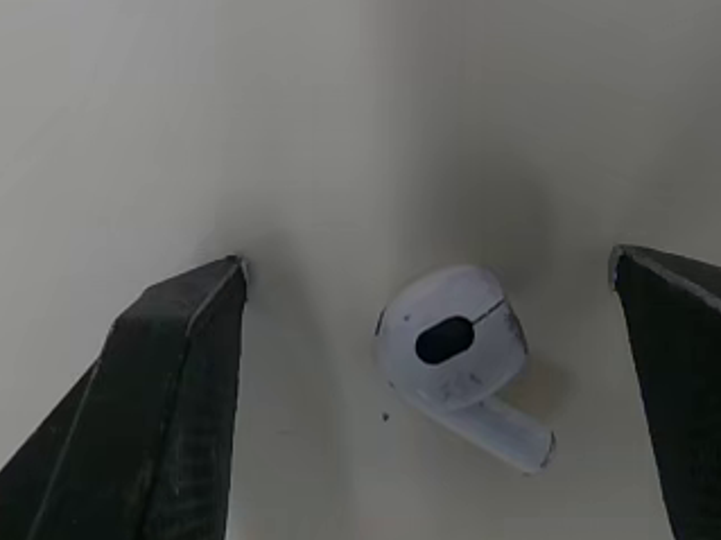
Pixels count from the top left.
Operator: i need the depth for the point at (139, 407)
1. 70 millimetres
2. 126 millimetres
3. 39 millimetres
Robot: 1
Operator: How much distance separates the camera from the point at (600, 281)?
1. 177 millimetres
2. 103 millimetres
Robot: 2
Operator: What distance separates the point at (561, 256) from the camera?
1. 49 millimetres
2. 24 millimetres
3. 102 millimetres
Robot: 3
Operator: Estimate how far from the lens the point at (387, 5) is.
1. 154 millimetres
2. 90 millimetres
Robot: 2
